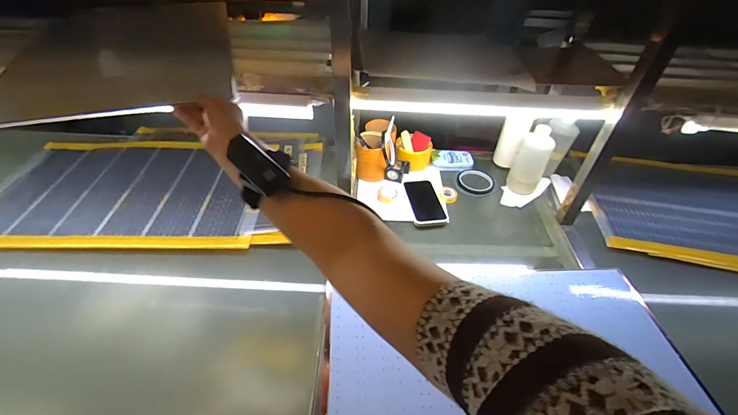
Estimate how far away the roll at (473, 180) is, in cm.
89.5
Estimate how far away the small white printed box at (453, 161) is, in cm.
94.4
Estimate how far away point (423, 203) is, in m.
0.816
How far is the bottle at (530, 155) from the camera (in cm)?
84.5
